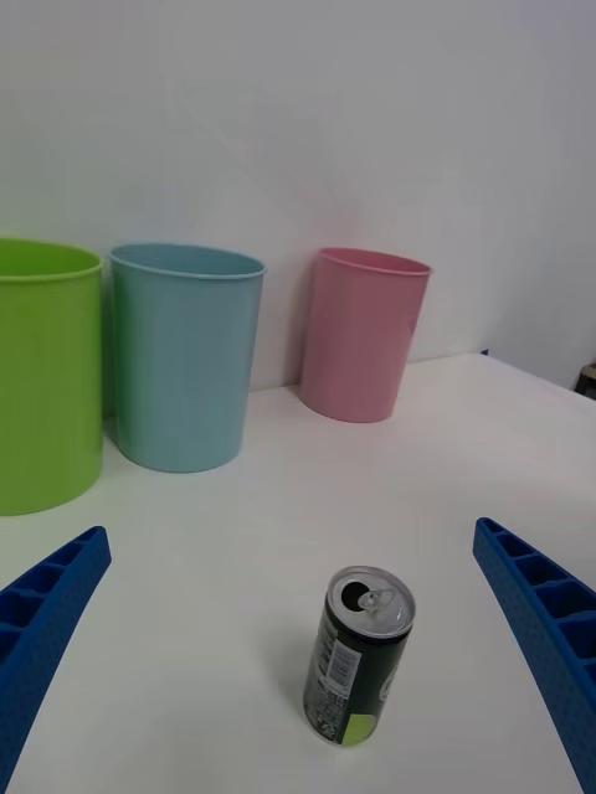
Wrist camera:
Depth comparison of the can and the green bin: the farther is the green bin.
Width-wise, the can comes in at 2 in.
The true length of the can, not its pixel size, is 4 in.
